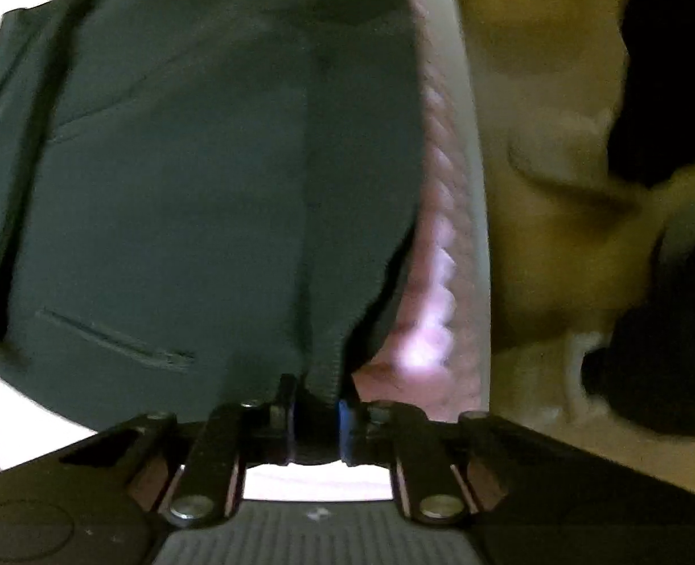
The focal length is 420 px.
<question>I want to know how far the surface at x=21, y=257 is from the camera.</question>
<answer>0.249 m or so.</answer>
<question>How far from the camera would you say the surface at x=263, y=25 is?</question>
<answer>Maybe 0.204 m.</answer>
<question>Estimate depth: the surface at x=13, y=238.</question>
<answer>It's roughly 0.253 m from the lens.</answer>
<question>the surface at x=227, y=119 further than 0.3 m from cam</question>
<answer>No.</answer>
